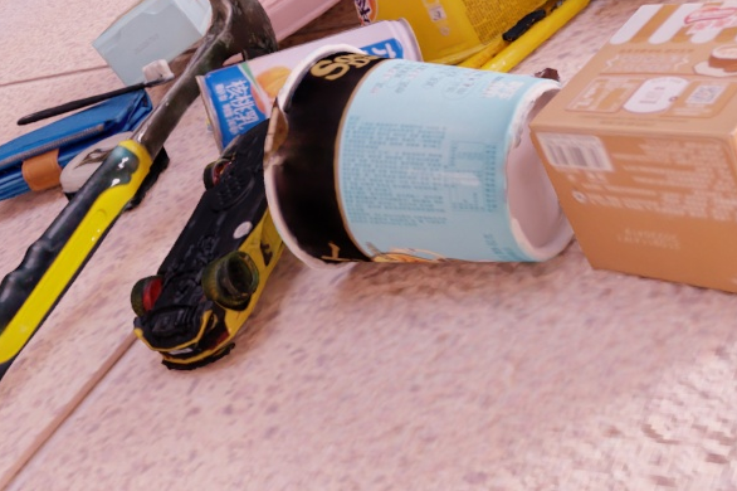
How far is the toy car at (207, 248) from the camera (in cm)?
60.2
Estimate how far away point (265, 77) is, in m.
0.685
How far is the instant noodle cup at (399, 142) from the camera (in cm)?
53.1
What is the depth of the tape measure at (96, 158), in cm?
79.4
